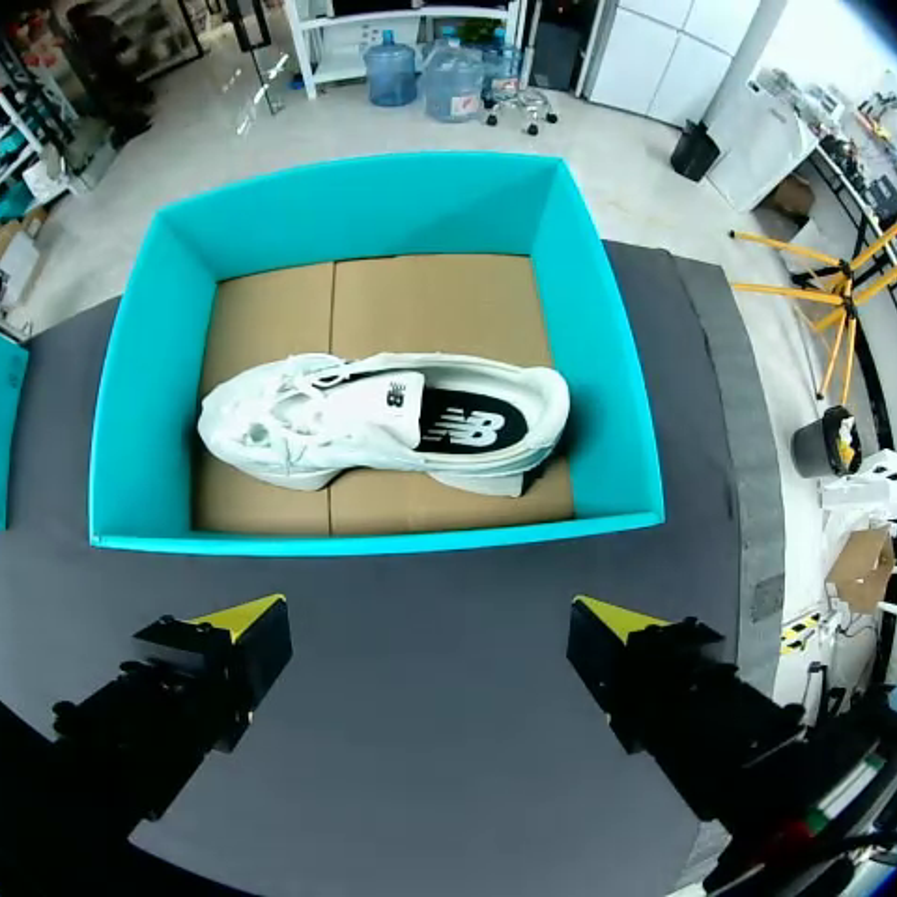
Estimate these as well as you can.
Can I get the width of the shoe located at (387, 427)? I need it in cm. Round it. It measures about 7 cm.
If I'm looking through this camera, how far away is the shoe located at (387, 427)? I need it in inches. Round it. Roughly 9 in from the viewpoint.
